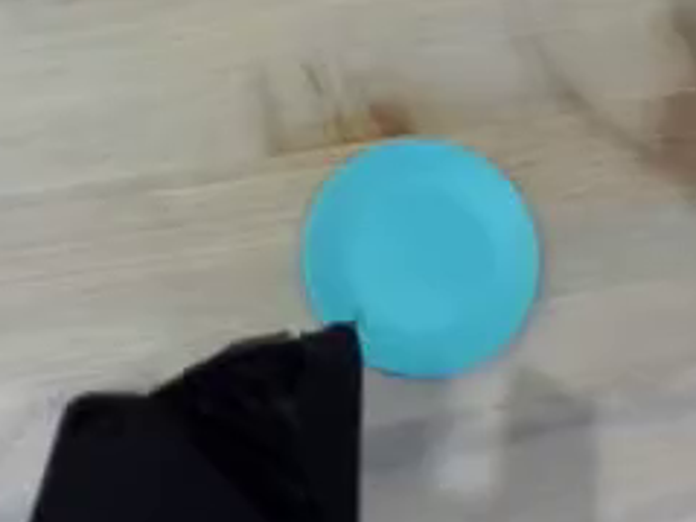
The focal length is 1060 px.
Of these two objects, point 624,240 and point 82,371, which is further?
point 624,240

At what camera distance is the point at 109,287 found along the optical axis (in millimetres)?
499

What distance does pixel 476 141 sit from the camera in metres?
0.53

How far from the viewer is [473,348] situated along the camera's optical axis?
50.5 centimetres

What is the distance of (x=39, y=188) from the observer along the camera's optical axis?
1.649 feet

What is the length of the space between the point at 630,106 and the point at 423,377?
0.575 ft

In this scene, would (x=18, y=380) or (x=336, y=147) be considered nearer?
(x=18, y=380)

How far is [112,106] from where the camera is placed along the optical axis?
51.2 centimetres

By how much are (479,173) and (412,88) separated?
0.06m

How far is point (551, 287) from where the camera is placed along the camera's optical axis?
1.711ft

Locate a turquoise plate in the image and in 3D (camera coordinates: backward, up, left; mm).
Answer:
[423, 261], at (-511, 0, -37)

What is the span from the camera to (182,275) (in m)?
0.50

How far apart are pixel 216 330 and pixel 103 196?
84 millimetres

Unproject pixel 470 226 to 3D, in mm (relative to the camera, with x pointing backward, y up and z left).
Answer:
(-516, 17, -60)

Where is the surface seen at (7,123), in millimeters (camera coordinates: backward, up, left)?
(-506, 65, 161)

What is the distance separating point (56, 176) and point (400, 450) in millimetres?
208

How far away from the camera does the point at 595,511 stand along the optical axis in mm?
507

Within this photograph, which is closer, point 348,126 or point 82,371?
point 82,371
